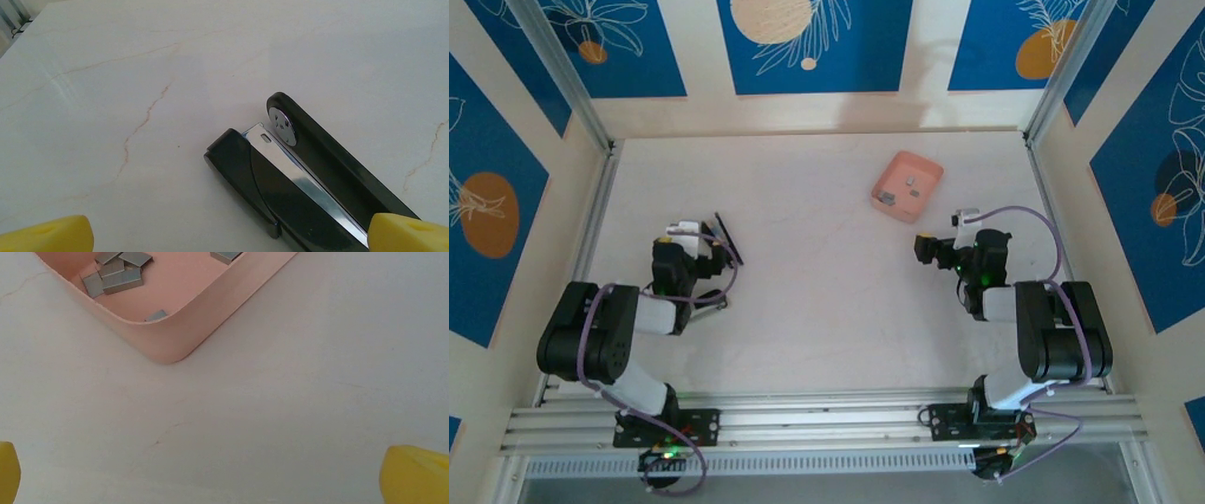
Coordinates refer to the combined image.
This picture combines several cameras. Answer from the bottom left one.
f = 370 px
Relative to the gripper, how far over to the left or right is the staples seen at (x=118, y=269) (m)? About 0.055m left, I think.
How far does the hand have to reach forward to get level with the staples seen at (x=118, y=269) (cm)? About 17.7cm, forward only.
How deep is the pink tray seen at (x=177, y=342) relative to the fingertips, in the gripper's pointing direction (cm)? Around 9.3cm to go.
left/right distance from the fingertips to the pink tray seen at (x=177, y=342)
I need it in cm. I'd say 1.0cm left.
